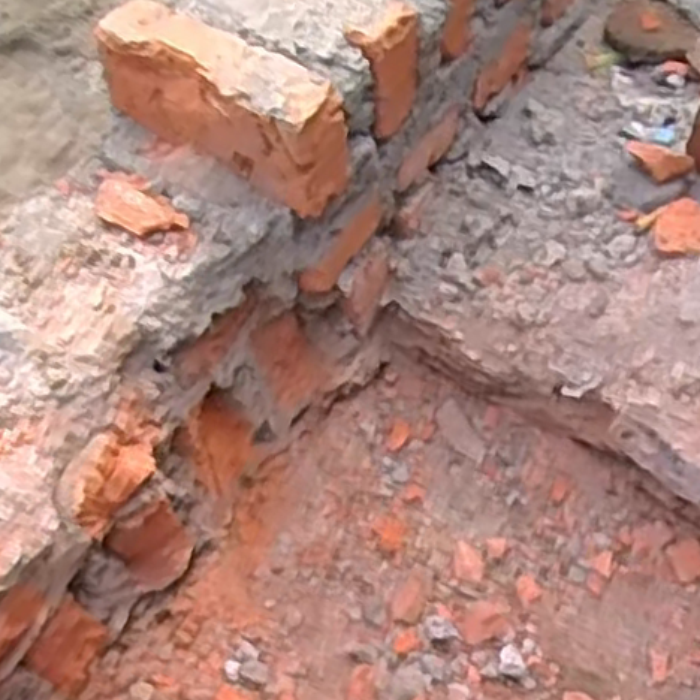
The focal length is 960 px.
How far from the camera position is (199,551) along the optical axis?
64.7 cm

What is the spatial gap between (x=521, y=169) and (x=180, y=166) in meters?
0.269

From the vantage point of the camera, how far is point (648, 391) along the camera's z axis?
60.7 cm

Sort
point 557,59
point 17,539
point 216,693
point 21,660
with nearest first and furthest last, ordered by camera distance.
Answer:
1. point 17,539
2. point 21,660
3. point 216,693
4. point 557,59

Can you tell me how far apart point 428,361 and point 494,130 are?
184 millimetres

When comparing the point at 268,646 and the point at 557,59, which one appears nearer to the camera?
the point at 268,646

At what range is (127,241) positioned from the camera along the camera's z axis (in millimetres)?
565

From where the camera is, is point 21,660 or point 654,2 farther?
point 654,2

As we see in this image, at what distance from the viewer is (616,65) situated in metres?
0.767

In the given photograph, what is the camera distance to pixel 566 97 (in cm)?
75.1

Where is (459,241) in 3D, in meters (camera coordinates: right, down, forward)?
(0.079, -0.078, 0.689)

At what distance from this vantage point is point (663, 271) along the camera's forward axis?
2.088ft

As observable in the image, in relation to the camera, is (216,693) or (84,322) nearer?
(84,322)

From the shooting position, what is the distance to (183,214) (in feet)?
1.856

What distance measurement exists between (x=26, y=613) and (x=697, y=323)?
0.427 metres

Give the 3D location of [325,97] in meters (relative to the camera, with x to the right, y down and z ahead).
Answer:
(-0.013, -0.136, 0.515)

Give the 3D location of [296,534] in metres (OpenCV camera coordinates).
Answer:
(-0.037, 0.130, 0.684)

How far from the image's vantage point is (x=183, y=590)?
0.648 m

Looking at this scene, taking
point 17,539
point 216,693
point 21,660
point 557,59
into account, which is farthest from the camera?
point 557,59

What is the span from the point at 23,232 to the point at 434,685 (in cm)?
38.2

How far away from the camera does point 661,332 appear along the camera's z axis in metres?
0.614

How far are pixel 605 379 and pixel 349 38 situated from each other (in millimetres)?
276

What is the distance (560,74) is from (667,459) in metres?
0.333
